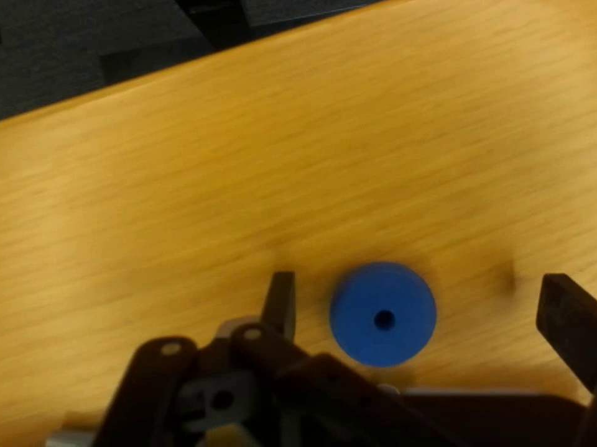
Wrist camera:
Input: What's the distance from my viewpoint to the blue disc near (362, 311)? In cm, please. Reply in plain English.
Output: In camera coordinates, the blue disc near (362, 311) has a depth of 15.9 cm.
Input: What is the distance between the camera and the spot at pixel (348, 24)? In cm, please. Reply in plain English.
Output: Seen from the camera, the spot at pixel (348, 24) lies at a depth of 14.9 cm.
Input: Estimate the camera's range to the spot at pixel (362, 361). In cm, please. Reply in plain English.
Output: Relative to the camera, the spot at pixel (362, 361) sits at a depth of 16.3 cm.
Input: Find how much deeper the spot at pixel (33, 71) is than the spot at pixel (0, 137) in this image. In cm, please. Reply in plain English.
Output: The depth gap between the spot at pixel (0, 137) and the farther spot at pixel (33, 71) is 84.3 cm.
